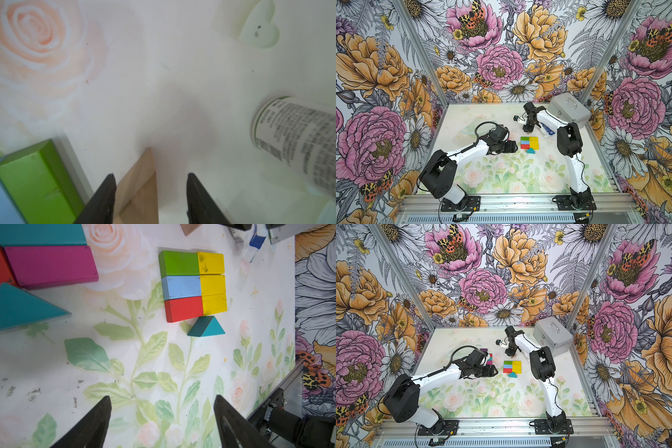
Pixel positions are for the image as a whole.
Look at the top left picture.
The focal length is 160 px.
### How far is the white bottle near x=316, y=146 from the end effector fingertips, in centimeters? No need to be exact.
10 cm away.

